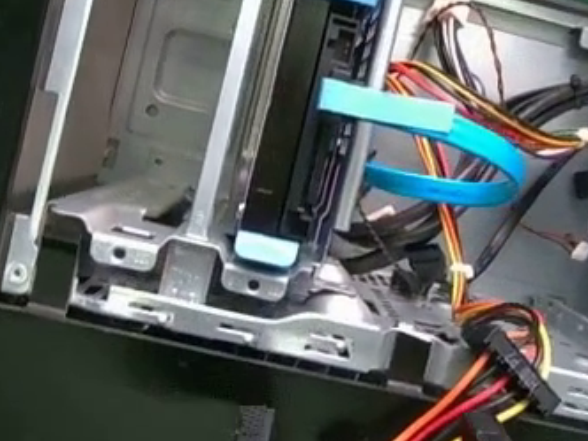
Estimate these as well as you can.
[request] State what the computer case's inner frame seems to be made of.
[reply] metal
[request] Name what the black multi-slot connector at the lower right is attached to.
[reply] a bundle of coloured wires
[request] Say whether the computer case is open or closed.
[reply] open
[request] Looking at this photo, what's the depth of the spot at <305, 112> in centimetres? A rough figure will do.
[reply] Approximately 19 cm
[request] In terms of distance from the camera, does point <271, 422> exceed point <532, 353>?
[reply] Nope
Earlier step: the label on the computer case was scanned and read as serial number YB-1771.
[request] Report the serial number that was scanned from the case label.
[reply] YB-1771
